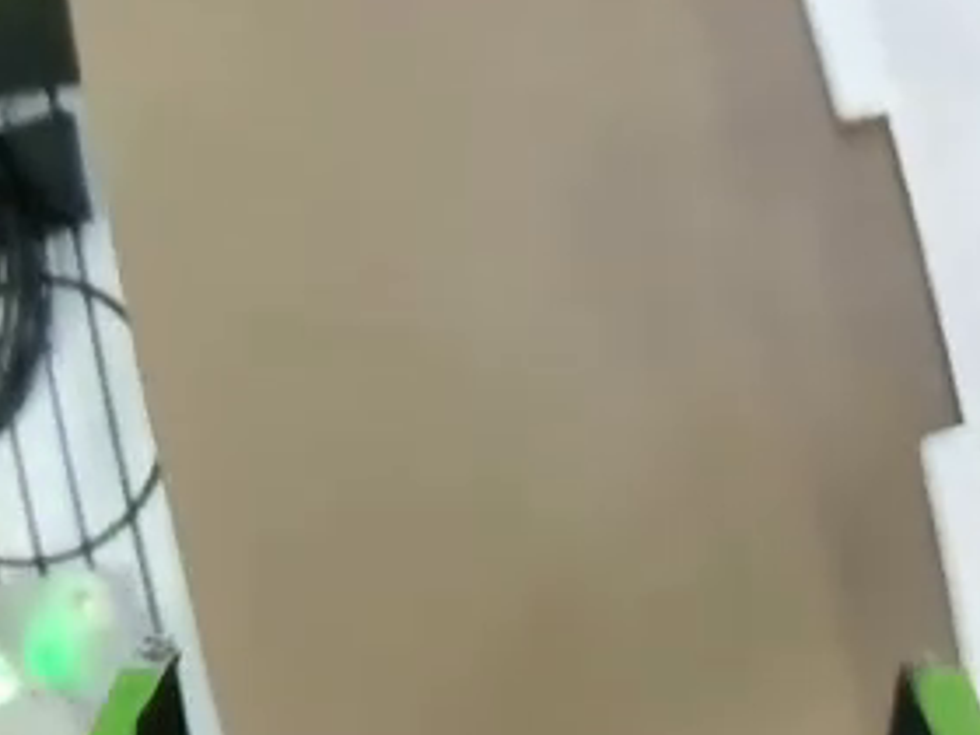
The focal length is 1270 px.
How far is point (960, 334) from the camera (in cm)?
37.5
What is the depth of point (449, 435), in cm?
42.1
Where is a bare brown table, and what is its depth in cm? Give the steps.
Position in the image: (474, 169)
Opposite edges: (140, 364), (903, 202)
Span in pixels = sqrt((903 - 140)^2 + (364 - 202)^2) = 780 px
Real span: about 26.9 cm
Distance from the camera = focal length * real span / span in pixels = 1270 * 26.9 / 780 = 43.8 cm
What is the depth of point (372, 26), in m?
0.428
